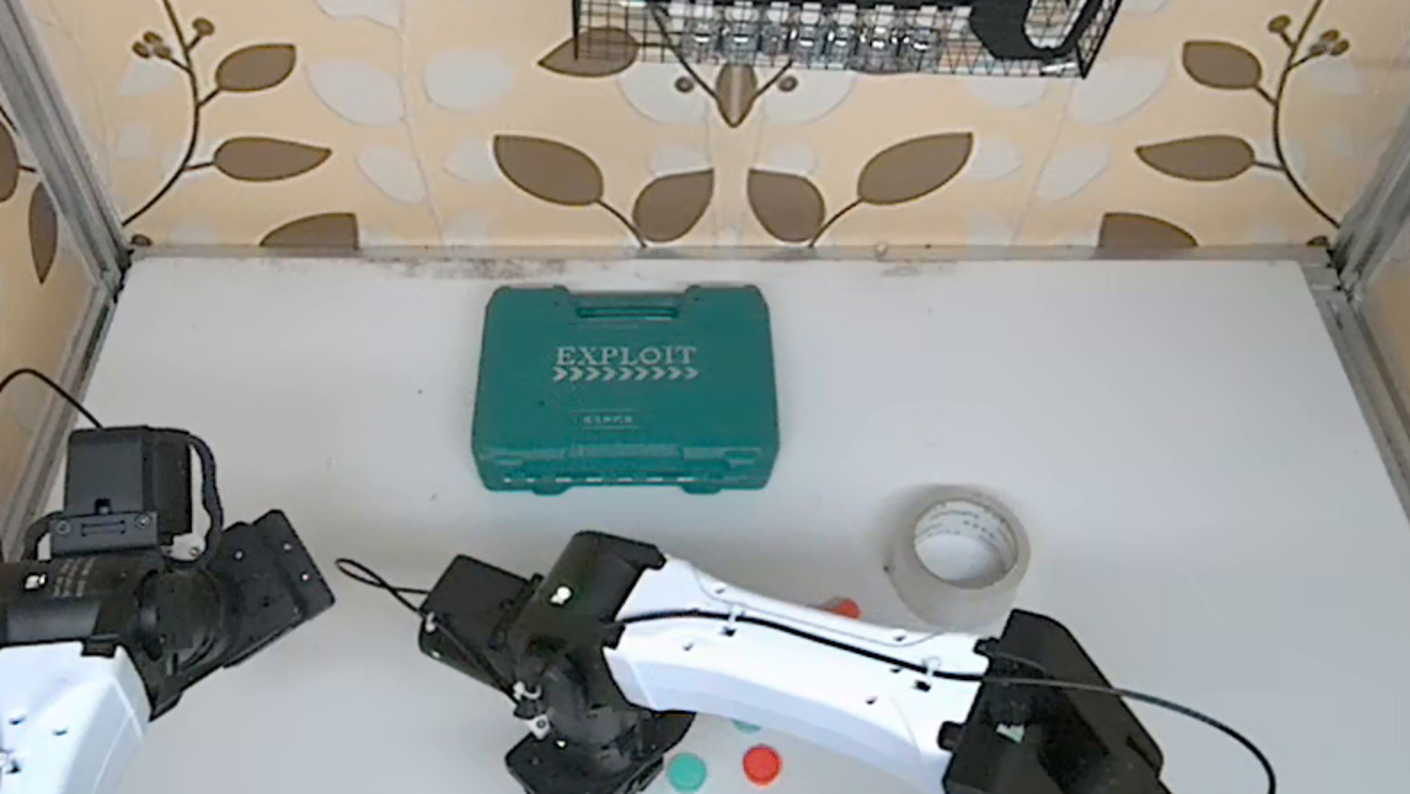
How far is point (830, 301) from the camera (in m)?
1.190
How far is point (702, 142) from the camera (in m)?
1.170
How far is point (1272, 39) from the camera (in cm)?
108.2
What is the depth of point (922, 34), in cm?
88.8
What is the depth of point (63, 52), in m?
1.098
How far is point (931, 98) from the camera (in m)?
1.137
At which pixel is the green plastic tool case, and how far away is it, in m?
(679, 391), 1.074 m
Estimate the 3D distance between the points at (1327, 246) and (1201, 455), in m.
0.324
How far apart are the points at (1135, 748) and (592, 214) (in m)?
0.774
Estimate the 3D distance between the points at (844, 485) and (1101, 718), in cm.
50.0
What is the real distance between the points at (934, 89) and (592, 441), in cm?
43.3
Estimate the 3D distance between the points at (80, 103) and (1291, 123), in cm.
105.7
